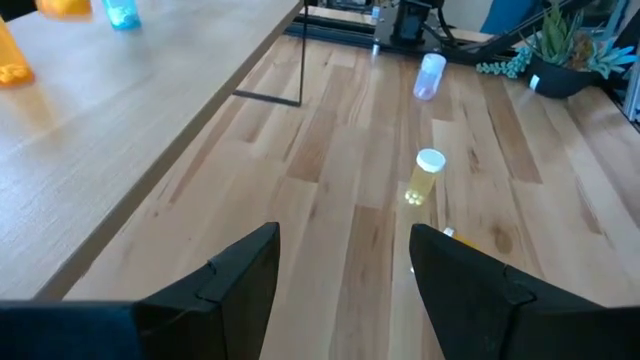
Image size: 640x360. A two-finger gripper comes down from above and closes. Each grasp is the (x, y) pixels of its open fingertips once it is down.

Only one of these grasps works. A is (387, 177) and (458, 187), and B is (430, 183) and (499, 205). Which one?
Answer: A

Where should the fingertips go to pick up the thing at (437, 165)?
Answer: [[401, 171], [445, 189]]

